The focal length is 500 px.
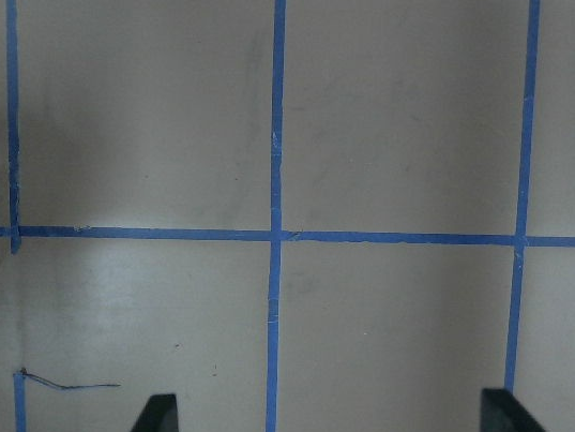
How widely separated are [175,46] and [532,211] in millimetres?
374

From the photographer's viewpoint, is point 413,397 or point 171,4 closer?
point 171,4

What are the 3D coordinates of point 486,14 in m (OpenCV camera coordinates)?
(0.184, -0.187, 0.463)

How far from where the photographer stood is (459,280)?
0.488m

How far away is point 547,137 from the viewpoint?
0.476 meters

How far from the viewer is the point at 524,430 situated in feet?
0.389

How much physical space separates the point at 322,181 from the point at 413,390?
23.0 centimetres

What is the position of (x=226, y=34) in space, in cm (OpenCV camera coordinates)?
(-5.6, -16.5, 45.7)

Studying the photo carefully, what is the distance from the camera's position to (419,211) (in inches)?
18.88

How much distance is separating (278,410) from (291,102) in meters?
0.302

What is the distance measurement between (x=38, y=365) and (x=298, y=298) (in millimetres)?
263

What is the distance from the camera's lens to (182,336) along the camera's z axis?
485 millimetres

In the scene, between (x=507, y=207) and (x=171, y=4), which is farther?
(x=507, y=207)

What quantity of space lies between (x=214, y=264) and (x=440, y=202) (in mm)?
226

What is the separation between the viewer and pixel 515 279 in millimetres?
489

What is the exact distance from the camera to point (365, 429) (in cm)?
50.0

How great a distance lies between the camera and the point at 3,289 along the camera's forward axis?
0.474 meters

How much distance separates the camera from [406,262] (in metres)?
0.484

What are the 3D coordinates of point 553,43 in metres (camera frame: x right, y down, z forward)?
(0.249, -0.162, 0.467)

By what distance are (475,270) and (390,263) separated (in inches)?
3.36

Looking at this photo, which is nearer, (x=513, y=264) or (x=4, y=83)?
(x=4, y=83)
